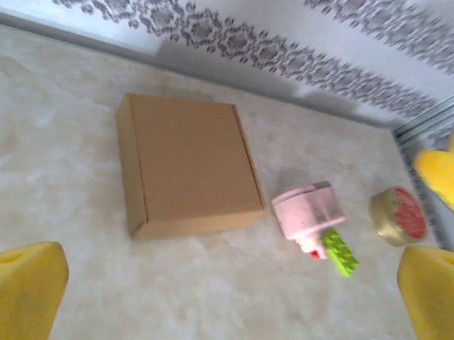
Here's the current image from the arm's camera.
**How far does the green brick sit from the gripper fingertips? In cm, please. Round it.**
That's about 44 cm.

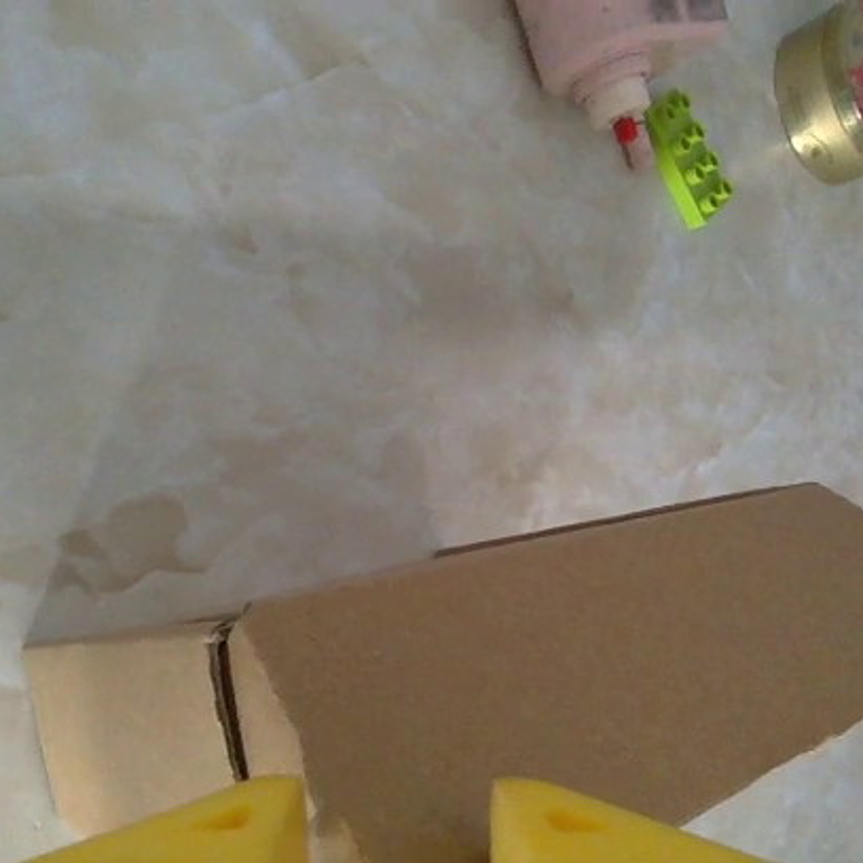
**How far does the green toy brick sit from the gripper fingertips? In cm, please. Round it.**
That's about 42 cm.

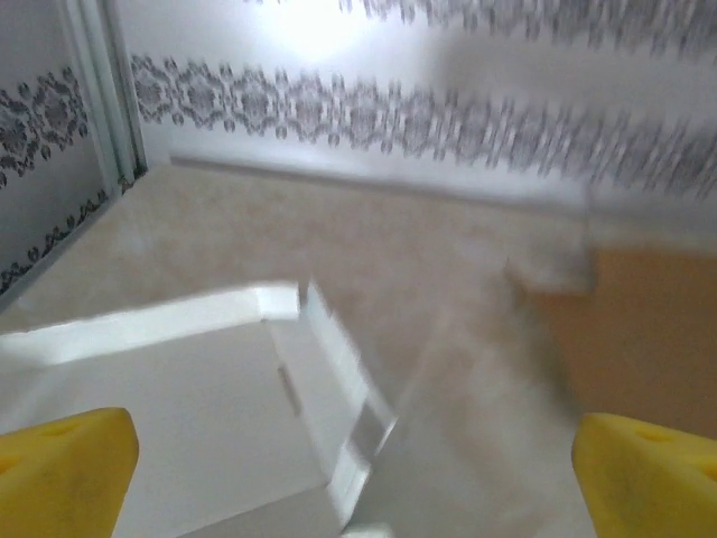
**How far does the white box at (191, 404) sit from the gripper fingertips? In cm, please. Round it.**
That's about 20 cm.

